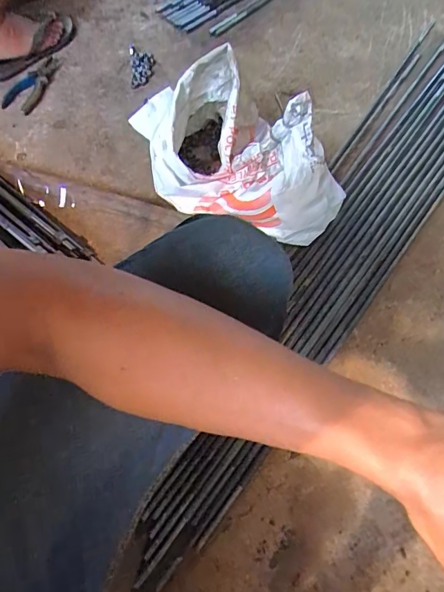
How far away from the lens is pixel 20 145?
0.906m

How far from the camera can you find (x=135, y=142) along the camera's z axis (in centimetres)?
88.9

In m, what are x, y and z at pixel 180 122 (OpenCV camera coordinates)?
(-0.069, -0.284, 0.706)

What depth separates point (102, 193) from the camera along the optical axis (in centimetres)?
84.4

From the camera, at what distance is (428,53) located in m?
1.016

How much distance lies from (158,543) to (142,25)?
1.082m

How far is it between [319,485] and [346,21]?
1.014 metres

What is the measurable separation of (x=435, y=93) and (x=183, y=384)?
39.15 inches

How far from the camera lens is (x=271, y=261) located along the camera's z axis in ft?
1.075

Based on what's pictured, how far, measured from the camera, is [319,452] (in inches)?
9.91

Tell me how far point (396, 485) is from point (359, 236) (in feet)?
2.002

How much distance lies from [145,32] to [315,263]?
70.8cm

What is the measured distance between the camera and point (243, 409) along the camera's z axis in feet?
0.816

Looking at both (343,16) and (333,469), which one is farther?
(343,16)

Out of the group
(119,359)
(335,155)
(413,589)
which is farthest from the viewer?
(335,155)

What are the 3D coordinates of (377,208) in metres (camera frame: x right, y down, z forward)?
(0.300, -0.168, 0.828)

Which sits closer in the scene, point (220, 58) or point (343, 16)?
point (220, 58)

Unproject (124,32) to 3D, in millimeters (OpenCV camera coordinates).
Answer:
(-226, -613, 1002)

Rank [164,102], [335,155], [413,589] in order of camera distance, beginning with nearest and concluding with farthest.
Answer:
[413,589]
[335,155]
[164,102]

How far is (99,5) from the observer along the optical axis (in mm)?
1050

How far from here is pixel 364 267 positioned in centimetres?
77.2

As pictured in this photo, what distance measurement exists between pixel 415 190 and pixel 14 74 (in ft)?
3.100

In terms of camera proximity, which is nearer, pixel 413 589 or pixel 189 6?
pixel 413 589
